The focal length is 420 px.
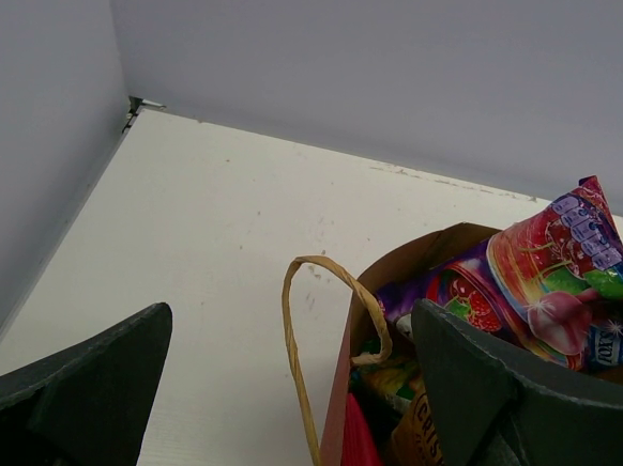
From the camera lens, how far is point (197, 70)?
624 millimetres

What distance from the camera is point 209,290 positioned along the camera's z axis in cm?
48.2

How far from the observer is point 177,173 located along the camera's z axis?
1.911 ft

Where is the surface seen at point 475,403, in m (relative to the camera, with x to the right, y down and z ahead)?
(0.037, 0.039, 0.093)

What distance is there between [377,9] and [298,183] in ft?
0.825

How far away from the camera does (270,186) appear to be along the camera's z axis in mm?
601

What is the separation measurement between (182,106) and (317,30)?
253 millimetres

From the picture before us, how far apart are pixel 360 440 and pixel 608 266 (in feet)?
0.499

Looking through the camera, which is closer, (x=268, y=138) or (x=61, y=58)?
(x=61, y=58)

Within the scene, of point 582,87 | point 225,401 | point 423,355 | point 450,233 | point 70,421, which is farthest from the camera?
point 582,87

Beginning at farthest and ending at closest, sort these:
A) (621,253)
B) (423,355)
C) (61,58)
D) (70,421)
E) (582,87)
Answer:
(582,87), (61,58), (621,253), (423,355), (70,421)

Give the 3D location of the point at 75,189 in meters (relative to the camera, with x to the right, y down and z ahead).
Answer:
(-0.318, -0.058, 0.561)

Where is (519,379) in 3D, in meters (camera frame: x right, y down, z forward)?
(0.039, 0.027, 0.076)

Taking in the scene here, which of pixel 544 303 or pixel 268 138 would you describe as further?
pixel 268 138

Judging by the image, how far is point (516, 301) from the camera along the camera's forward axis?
0.727 feet

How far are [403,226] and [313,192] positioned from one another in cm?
13.9

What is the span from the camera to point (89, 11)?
51.7 centimetres

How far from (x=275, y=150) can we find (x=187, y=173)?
0.141 meters

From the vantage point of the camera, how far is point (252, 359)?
1.446 feet

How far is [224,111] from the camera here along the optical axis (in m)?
0.673

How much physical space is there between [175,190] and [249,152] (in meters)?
0.133

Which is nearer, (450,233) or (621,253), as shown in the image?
(621,253)

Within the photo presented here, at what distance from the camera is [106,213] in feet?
1.710
